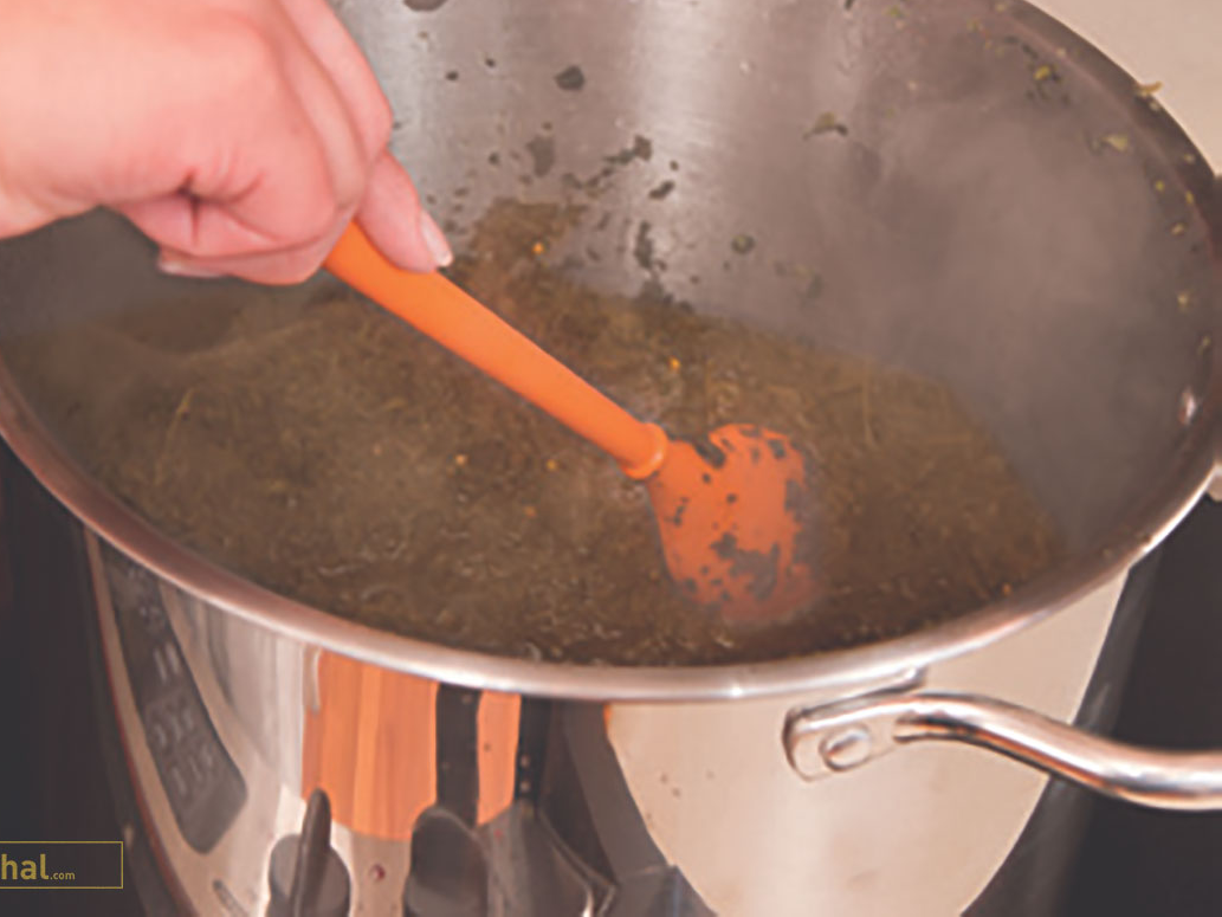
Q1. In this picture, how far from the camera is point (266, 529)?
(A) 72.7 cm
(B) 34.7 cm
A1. (A) 72.7 cm

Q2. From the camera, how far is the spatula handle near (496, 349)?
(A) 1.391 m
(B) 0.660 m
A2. (B) 0.660 m

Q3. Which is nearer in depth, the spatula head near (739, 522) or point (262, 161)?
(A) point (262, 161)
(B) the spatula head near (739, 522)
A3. (A) point (262, 161)

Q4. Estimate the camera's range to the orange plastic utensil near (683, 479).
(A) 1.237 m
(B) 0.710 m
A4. (B) 0.710 m

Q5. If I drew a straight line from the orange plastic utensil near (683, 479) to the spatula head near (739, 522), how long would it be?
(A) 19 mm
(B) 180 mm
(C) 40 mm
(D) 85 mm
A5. (A) 19 mm

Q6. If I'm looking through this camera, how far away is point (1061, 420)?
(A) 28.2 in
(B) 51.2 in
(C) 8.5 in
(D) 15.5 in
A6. (A) 28.2 in

